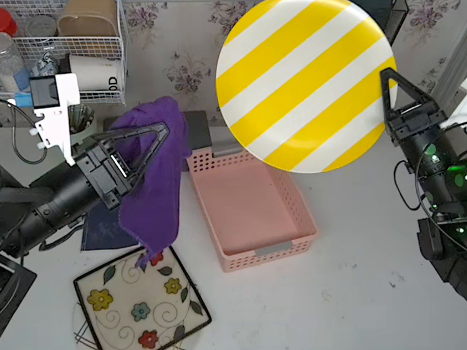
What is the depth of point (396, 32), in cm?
96.2
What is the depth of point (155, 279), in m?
0.926
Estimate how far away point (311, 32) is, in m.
0.638
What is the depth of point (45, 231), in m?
0.449
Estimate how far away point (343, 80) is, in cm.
63.8
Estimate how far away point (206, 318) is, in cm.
86.6
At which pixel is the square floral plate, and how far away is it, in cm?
(133, 313), 87.8 cm
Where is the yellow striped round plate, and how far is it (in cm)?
(300, 77), 63.8 cm
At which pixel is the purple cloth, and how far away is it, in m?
(160, 188), 0.507 m
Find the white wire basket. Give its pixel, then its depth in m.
(17, 35), 0.981 m
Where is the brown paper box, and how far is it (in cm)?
(86, 14), 89.5 cm
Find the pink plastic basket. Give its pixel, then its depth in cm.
(257, 214), 103.2 cm
